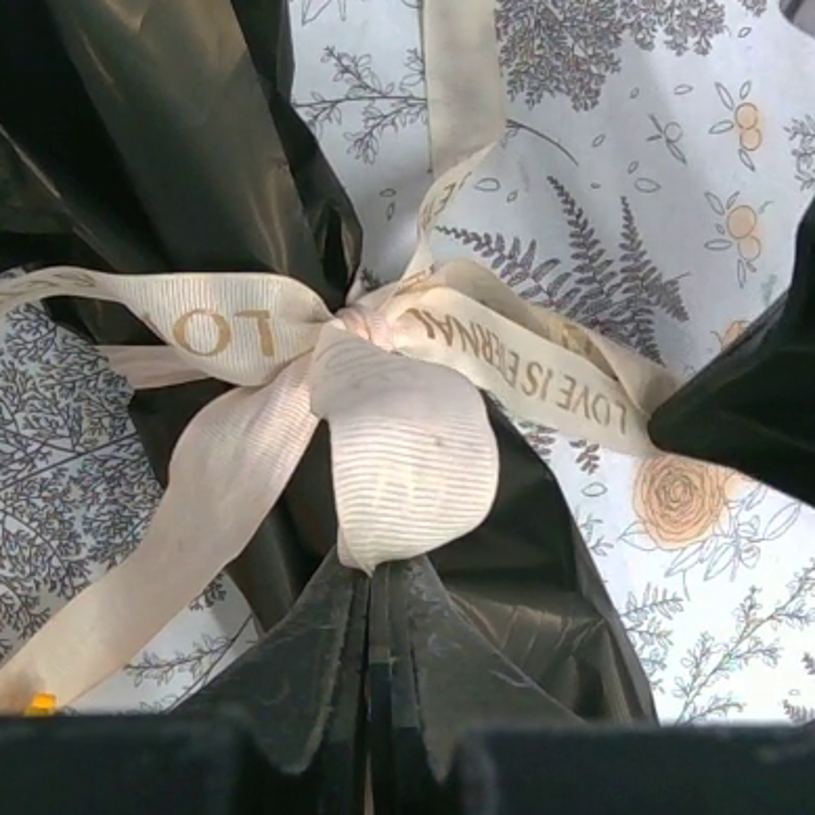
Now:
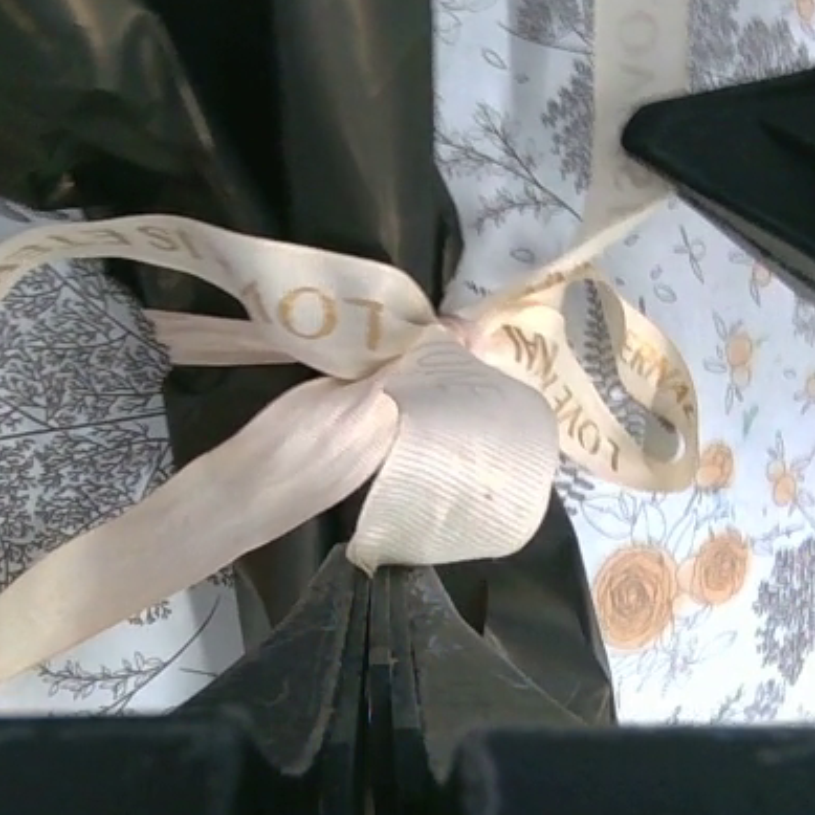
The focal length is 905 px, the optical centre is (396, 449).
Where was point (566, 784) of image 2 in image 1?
on the gripper
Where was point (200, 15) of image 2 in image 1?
[33, 85]
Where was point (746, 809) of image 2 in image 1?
on the gripper
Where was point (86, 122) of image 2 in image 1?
out of view
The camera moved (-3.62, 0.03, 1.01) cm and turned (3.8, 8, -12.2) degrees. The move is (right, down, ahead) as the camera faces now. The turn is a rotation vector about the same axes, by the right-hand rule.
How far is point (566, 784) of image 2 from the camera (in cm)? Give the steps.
Match in image 1: it moves with the camera, so can't triangulate
Depth by eye ≈ 3.2 cm
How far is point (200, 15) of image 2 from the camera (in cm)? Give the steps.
Match in image 1: (33, 85)
Lens distortion: small
Without the rotation = (33, 85) rotated by (-3.8, -8, 12.2) degrees = (-25, 49)
Shift in x = -25 − 200 = -225 px
Pixels from centre = -25 − 396 = -421 px
Depth = (focal length × move right − pixels from centre × move ahead) / shift = (905 × (-3.62) − (-421) × 1.01) / (-225) = (-3276.1 − (-425.21)) / (-225) = -2850.89 / (-225) = 12.7 cm
